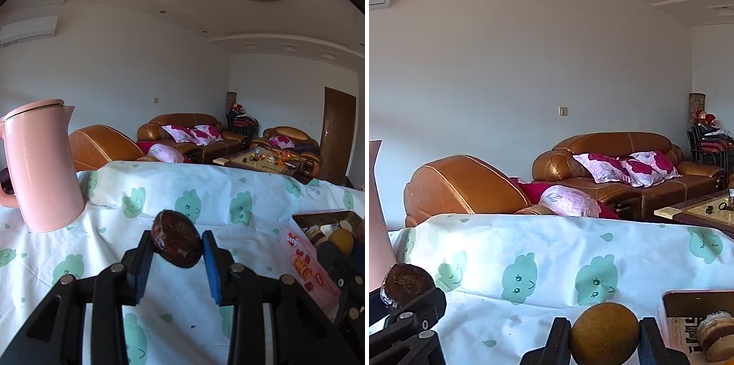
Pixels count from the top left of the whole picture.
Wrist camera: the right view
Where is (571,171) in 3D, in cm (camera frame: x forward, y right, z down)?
(255.7, 16.8, -9.6)

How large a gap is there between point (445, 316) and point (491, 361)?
3.69 inches

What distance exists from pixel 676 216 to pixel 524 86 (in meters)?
1.842

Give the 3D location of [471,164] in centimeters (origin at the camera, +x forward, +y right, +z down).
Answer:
(138.0, -38.0, -9.3)

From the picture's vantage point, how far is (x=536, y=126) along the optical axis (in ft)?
9.232

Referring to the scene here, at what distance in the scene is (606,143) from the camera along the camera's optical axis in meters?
3.000

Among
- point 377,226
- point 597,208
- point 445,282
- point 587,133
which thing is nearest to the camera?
point 445,282

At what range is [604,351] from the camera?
9.4cm

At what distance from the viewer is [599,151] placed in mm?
2880

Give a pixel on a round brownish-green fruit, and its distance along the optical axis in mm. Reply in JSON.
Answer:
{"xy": [604, 336], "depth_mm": 96}

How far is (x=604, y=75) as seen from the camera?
3219 millimetres

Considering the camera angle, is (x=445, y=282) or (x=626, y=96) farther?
(x=626, y=96)

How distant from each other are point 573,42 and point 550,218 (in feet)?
9.891

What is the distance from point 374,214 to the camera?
0.362 meters

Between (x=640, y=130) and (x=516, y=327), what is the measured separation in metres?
3.635

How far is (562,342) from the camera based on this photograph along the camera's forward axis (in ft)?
0.302

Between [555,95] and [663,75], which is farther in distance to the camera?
[663,75]

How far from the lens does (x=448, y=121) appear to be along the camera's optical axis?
233.4cm
